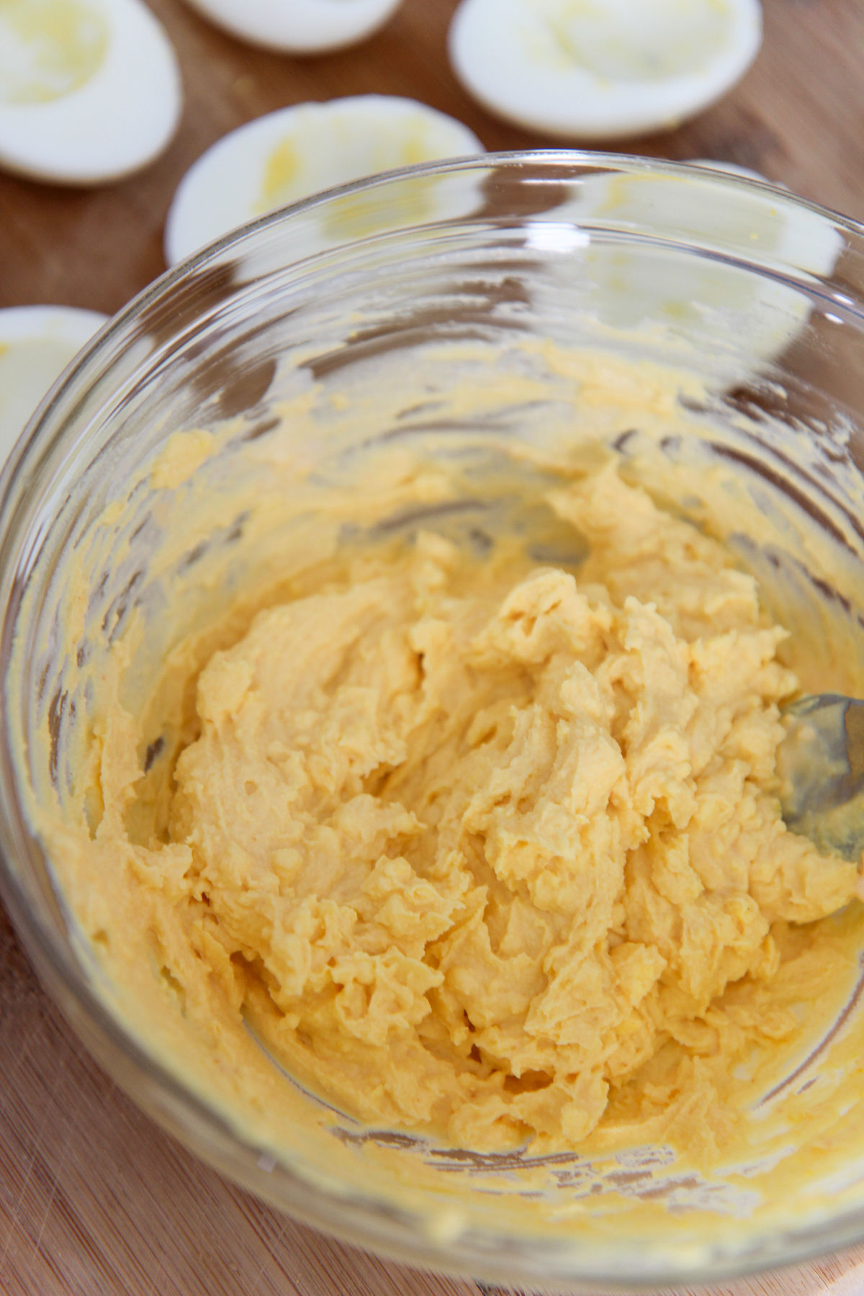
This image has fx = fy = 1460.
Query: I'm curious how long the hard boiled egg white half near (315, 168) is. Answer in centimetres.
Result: 5.2
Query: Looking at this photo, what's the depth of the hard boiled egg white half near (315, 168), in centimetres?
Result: 24.8
